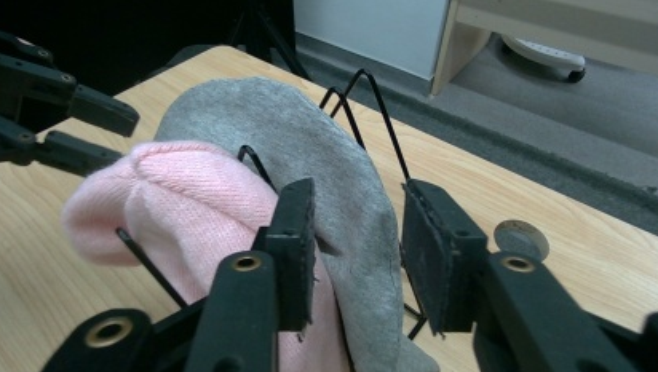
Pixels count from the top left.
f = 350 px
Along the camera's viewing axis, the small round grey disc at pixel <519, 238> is 33.5 cm out.
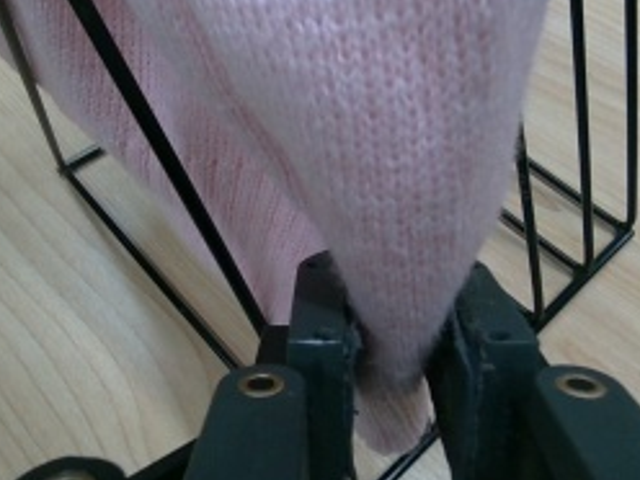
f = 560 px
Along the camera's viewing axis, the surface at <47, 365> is 20.3 cm out.
